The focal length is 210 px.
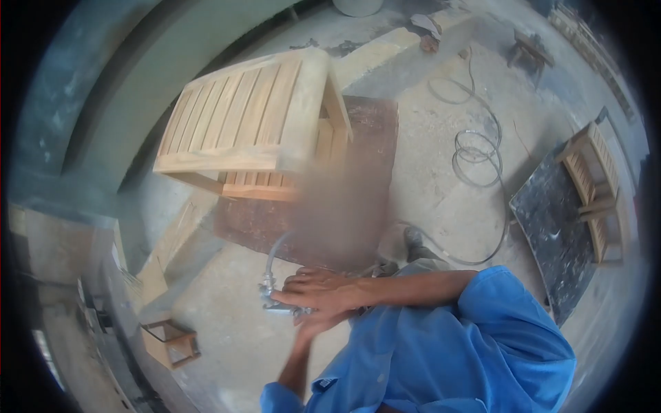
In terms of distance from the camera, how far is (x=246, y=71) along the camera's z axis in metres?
0.40

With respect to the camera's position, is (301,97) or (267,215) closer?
(301,97)

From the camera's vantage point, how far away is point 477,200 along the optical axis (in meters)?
1.23

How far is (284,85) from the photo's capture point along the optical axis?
36.0cm

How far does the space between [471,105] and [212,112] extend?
187.7cm

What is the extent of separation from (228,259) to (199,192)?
2.258 ft

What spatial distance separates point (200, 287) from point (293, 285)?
1.87m

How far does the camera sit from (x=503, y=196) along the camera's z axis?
1179 mm

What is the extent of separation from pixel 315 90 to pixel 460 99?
167.7cm

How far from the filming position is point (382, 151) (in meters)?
0.76

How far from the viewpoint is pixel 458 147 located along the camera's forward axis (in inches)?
51.56

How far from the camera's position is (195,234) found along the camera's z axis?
1.17 m

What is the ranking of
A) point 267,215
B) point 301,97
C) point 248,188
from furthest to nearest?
point 267,215, point 248,188, point 301,97

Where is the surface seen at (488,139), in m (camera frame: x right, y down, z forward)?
(1.239, -0.544, 1.288)

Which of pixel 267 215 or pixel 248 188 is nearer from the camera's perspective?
pixel 248 188

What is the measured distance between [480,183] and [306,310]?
4.809 feet

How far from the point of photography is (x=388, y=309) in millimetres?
375

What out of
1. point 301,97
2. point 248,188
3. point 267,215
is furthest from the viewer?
point 267,215

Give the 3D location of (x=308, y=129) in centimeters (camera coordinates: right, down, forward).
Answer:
(-4.3, -13.7, 35.1)

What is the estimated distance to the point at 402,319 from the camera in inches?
11.85

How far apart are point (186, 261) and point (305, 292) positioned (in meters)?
1.49

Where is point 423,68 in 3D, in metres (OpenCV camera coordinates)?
(0.763, -1.185, 1.388)
